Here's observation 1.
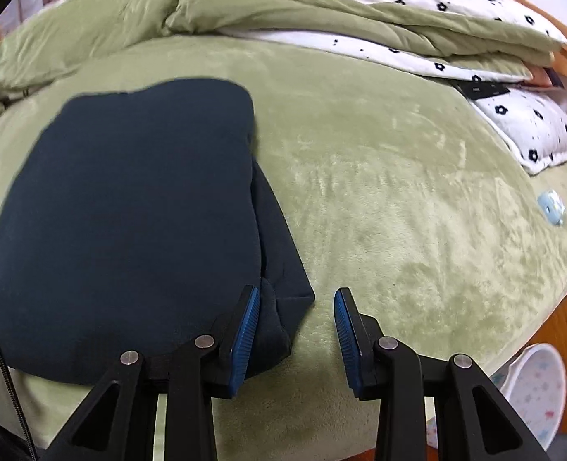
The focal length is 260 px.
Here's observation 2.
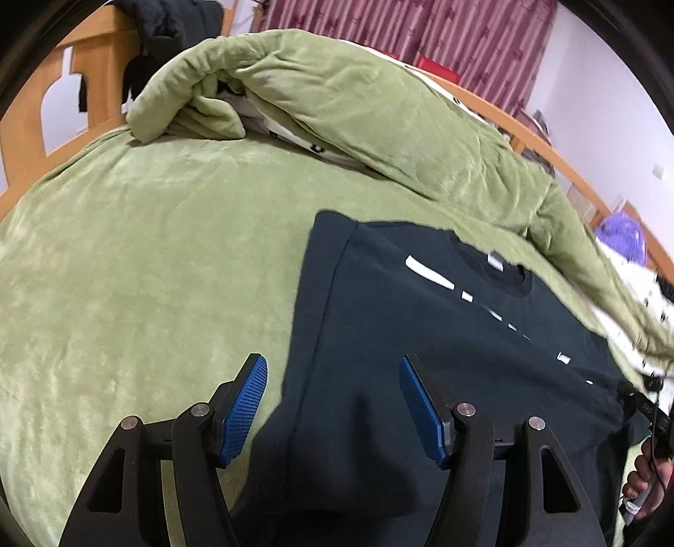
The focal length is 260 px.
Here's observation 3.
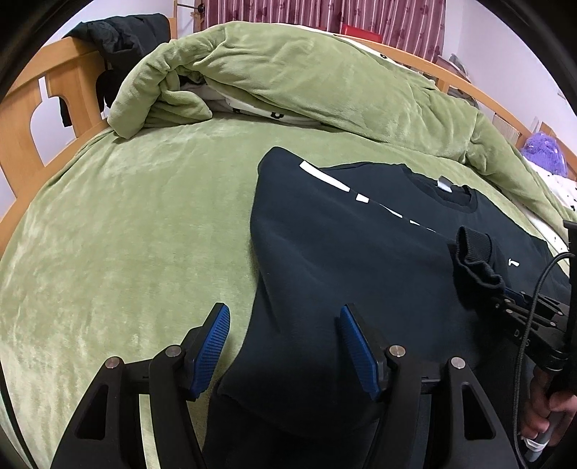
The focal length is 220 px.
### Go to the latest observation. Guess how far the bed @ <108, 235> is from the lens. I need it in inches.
8.2in

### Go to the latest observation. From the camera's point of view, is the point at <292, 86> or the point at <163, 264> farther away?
the point at <292, 86>

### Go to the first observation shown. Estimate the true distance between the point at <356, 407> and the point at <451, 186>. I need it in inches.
9.3in

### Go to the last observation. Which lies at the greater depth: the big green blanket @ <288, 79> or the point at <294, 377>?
the big green blanket @ <288, 79>

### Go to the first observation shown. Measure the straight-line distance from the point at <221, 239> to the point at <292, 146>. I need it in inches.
5.6in

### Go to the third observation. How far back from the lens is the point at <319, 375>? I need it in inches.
4.6in

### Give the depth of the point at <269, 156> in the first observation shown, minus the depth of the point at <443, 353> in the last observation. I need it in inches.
4.1in

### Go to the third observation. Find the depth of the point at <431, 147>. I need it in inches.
14.9in

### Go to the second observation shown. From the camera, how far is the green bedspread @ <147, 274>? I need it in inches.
7.5in

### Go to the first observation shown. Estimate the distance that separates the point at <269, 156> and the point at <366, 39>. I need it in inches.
16.0in

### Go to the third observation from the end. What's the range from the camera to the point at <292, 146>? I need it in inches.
9.4in

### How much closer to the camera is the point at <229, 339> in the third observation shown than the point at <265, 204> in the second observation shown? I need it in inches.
5.4in

